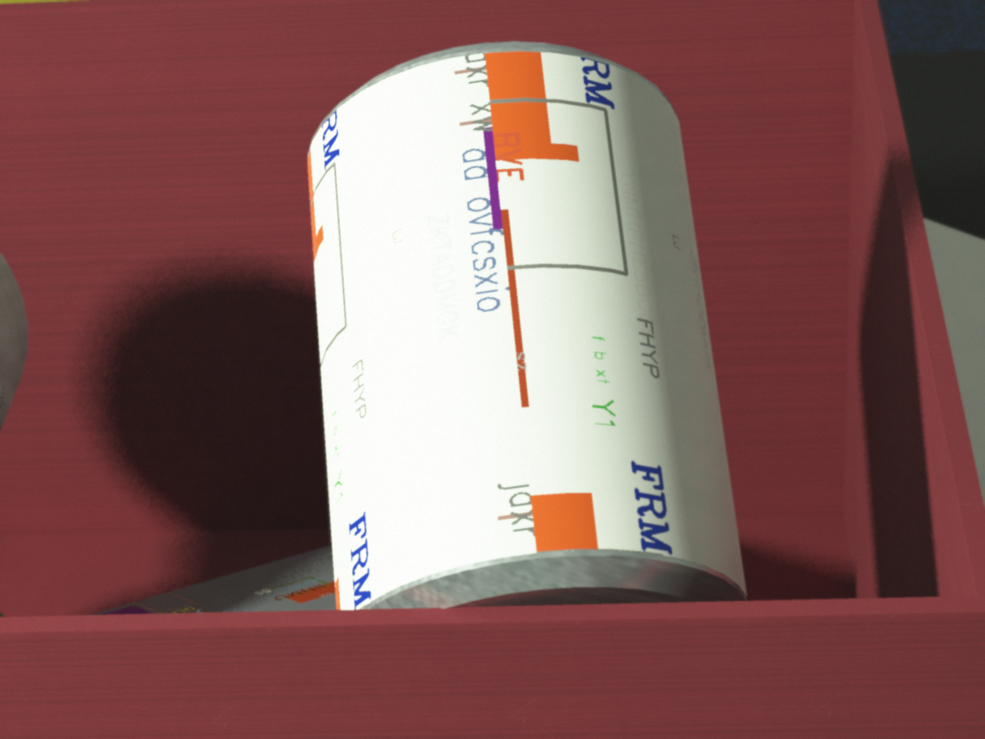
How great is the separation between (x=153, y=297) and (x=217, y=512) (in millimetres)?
74

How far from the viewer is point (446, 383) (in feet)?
1.435

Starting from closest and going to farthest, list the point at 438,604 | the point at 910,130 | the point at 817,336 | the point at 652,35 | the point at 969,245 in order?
the point at 438,604, the point at 652,35, the point at 817,336, the point at 969,245, the point at 910,130

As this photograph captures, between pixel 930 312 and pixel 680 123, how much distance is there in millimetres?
172

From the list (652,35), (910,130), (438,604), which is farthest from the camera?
(910,130)

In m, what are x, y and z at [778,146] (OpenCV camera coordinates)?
(0.075, -0.058, 0.658)

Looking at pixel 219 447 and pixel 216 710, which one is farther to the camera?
pixel 219 447

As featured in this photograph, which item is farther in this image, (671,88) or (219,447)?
(219,447)

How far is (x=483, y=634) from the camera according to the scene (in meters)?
0.423

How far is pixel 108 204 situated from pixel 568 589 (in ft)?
0.950

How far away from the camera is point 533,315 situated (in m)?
0.440

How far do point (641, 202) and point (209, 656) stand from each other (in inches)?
4.51

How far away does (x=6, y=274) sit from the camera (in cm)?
58.0

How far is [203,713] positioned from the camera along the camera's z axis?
0.435 m

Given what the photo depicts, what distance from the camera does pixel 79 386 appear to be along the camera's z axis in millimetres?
707

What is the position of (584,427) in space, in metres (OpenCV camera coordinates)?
(0.016, 0.010, 0.432)

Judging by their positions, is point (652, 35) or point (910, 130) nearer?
point (652, 35)

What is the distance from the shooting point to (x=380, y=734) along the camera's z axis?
436 millimetres

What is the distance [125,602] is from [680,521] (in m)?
0.309

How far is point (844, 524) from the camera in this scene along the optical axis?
0.718 metres

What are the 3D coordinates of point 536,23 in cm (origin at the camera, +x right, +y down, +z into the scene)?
(1.1, -8.8, 64.1)

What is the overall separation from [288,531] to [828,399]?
0.527ft

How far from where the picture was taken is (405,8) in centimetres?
64.1
